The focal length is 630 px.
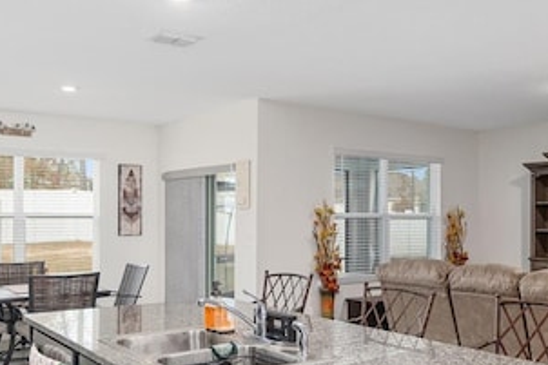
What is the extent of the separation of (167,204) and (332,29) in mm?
4711

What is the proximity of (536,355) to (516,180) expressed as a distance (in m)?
4.35

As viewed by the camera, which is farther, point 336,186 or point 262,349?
point 336,186

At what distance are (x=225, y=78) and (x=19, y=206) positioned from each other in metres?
3.43

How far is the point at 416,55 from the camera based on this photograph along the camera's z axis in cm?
464

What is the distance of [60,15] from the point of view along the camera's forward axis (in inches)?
155

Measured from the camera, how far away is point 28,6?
3.80 metres

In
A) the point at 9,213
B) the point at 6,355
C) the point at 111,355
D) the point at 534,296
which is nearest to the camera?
the point at 111,355

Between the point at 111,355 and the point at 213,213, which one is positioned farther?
the point at 213,213

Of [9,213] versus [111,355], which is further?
[9,213]

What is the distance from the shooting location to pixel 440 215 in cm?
789

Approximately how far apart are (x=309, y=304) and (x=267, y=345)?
13.5ft

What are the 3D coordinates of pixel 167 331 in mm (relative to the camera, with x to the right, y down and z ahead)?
(-474, 675, 2849)

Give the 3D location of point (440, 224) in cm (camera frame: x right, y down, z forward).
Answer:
(213, 54, 787)

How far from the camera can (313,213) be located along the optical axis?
6.63 m

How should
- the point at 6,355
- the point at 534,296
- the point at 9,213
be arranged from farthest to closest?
the point at 9,213 → the point at 6,355 → the point at 534,296

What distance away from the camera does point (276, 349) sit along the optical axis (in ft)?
8.23

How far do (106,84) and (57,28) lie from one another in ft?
5.64

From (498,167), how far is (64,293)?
220 inches

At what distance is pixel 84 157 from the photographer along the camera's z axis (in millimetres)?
7895

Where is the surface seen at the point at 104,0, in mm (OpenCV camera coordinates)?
(-930, -1000, 3668)

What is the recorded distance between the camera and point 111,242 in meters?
7.95

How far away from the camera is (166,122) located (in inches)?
318
